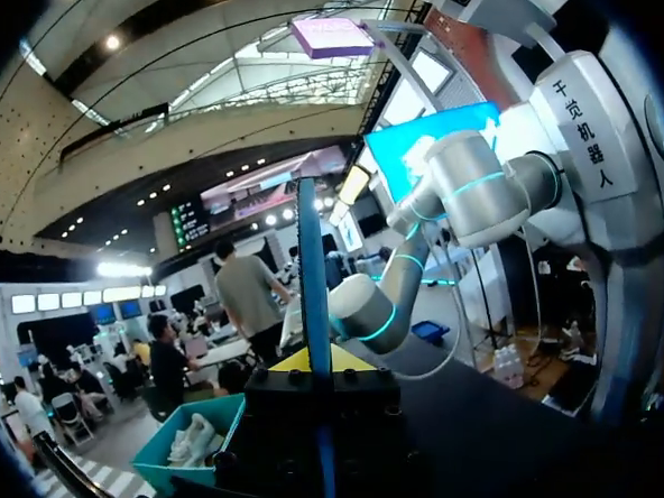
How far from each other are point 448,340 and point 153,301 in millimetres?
7282

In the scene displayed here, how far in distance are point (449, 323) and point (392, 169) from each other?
6.187ft

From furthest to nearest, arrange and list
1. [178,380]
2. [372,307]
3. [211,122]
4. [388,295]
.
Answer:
[211,122] → [178,380] → [388,295] → [372,307]

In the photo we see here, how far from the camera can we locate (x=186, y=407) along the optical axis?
58.0 centimetres

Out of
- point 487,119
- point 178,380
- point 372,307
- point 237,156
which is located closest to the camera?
point 372,307

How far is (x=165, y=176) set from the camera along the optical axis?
4.90 meters

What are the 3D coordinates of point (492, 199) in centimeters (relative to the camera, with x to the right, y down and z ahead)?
(22.9, -7.2, 27.6)

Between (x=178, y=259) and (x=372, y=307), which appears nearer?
(x=372, y=307)

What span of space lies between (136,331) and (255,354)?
505.6 cm

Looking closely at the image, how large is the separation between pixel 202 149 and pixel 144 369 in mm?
5013

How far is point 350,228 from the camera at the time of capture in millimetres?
6202

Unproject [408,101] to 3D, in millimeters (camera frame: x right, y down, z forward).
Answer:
(1122, -2141, 2834)

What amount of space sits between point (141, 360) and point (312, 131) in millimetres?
6479

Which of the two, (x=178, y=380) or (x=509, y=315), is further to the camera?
(x=509, y=315)

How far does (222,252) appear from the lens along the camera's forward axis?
2187 mm

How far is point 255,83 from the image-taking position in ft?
14.53

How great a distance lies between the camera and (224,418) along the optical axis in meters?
0.59

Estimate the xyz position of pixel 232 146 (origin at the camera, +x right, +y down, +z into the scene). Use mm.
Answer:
(-2448, -2568, 5146)

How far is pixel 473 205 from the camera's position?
0.959ft

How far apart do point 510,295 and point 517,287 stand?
92 mm

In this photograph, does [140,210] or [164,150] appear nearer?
[164,150]

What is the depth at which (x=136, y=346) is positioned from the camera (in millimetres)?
2976

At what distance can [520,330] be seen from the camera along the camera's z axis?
148.5 centimetres
